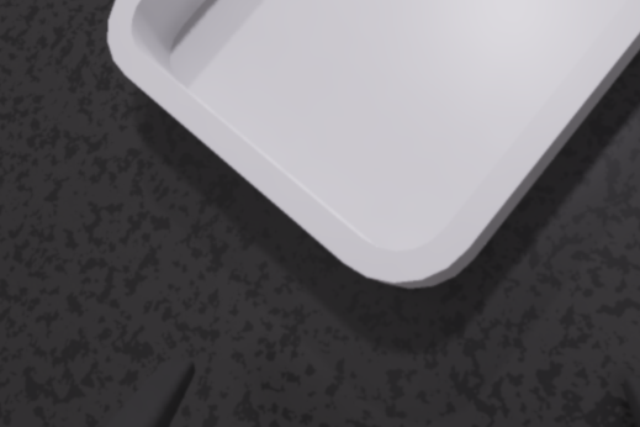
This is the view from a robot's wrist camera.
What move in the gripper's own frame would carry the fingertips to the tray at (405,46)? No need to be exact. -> 3 millimetres left, 70 millimetres up and 68 millimetres forward from the fingertips.
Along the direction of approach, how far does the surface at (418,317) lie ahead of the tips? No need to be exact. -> 21 millimetres.
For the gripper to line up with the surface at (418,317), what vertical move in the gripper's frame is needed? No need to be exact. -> 2 millimetres up in the wrist view.
